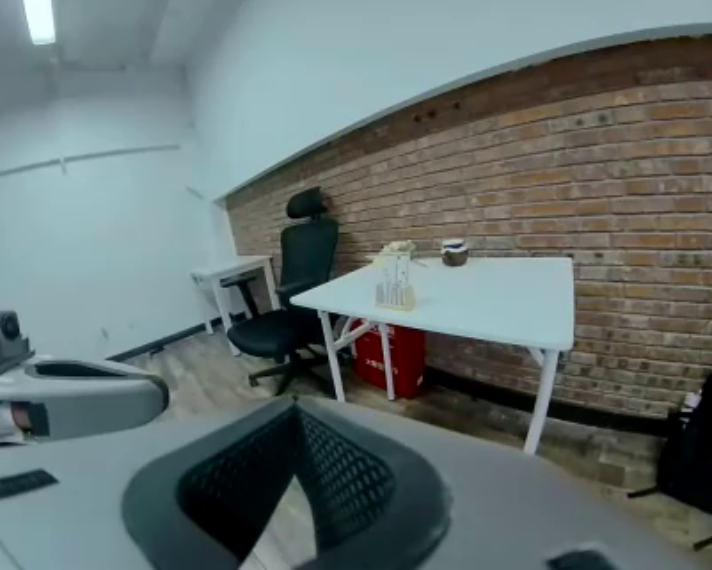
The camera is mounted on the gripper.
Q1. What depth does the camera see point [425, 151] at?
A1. The camera is 1.15 meters from point [425, 151].

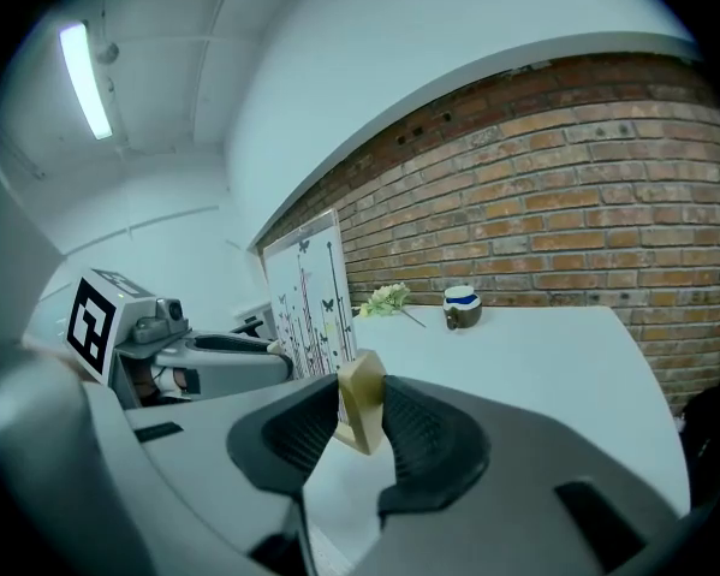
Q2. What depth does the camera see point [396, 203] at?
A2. The camera is 0.70 meters from point [396, 203].

